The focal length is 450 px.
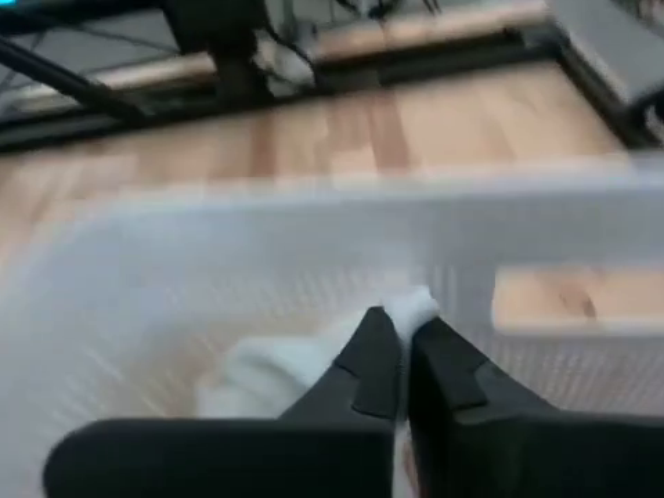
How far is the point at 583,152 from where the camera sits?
41.2 cm

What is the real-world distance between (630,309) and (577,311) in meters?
0.036

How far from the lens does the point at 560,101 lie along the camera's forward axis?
0.468 meters

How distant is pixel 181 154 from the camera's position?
0.513m

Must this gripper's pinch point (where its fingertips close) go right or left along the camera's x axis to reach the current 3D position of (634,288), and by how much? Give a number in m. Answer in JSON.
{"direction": "right", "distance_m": 0.204}

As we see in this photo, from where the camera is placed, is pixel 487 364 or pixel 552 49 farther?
pixel 552 49

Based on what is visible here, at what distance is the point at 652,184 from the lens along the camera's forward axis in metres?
0.095

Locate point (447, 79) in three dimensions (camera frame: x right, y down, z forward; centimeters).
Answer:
(13.7, -20.1, 52.8)

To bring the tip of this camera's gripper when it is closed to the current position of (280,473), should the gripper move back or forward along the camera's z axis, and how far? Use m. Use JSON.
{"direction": "back", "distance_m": 0.074}

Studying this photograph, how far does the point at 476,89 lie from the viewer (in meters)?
0.508

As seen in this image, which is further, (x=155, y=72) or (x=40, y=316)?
(x=155, y=72)

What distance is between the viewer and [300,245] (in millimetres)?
116

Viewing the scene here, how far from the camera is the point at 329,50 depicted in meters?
0.567

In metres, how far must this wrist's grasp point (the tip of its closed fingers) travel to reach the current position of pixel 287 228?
0.035

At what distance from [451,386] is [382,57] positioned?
54.3cm

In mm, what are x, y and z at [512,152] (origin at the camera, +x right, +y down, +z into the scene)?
(174, -93, 427)

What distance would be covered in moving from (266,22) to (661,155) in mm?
397

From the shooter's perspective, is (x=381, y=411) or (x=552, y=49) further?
(x=552, y=49)

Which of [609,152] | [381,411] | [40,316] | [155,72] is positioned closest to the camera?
[381,411]

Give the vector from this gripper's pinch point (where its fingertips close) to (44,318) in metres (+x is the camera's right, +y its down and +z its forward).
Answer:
(-0.086, -0.002, 0.005)

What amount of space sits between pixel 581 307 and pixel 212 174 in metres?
0.366

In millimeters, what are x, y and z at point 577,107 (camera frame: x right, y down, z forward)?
(256, -148, 458)

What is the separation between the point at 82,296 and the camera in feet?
0.395

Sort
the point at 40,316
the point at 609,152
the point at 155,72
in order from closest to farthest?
the point at 40,316, the point at 609,152, the point at 155,72

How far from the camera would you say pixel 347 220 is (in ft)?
0.358

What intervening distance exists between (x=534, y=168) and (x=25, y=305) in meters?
0.407

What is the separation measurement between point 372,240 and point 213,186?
15.09 inches
